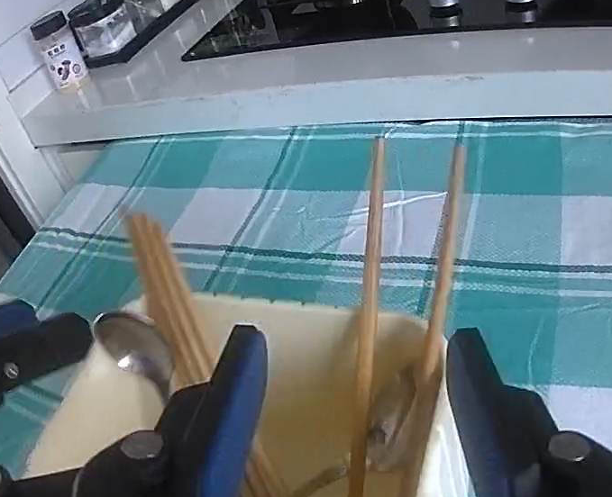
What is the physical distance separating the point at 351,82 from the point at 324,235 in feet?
0.54

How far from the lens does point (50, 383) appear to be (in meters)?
0.41

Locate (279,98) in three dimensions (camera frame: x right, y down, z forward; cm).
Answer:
(-2.8, -15.2, 55.1)

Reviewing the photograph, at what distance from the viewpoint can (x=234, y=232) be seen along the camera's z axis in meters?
0.48

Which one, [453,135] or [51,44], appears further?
[51,44]

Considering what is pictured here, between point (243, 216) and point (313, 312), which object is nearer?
point (313, 312)

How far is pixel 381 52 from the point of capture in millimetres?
542

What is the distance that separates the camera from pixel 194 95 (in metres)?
0.59

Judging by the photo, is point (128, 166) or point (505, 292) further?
point (128, 166)

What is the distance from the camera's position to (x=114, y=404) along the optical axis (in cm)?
24.4

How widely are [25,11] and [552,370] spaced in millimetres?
805

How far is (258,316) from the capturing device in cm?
24.2

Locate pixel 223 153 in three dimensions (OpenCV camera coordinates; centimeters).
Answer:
(-8.8, -9.9, 57.8)

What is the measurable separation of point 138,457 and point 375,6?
0.65 m

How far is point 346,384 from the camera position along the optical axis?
0.797ft

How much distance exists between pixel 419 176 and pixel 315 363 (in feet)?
0.87

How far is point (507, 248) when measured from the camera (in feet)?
1.26

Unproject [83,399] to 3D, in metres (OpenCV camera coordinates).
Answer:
(-0.102, 0.070, 0.233)

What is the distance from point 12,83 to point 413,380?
0.72 metres

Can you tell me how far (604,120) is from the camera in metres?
0.45

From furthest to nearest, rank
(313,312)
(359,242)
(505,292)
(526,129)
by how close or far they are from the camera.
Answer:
(526,129) → (359,242) → (505,292) → (313,312)

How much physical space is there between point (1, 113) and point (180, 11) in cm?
35.3

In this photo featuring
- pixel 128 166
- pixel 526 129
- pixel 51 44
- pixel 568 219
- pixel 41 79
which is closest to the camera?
pixel 568 219
